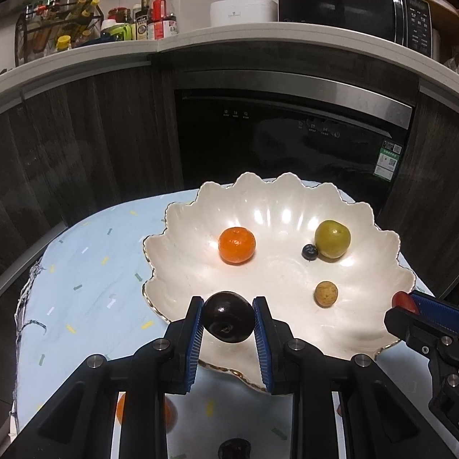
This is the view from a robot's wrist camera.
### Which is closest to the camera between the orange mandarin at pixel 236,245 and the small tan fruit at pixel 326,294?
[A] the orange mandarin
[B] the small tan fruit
[B]

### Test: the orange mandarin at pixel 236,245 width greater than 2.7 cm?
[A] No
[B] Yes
[B]

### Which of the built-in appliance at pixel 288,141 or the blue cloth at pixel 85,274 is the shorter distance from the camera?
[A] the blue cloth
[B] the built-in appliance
[A]

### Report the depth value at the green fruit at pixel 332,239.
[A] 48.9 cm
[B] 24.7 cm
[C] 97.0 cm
[B]

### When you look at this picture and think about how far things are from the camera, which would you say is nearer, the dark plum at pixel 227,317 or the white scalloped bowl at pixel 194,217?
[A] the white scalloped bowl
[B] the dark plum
[B]

